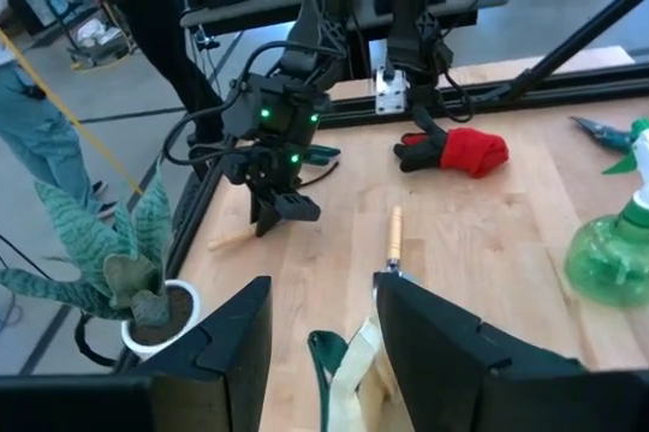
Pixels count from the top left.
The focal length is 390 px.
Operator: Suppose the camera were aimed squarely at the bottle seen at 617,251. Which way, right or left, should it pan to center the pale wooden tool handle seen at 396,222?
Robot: Left
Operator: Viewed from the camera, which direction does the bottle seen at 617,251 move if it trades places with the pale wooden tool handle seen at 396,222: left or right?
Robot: Left
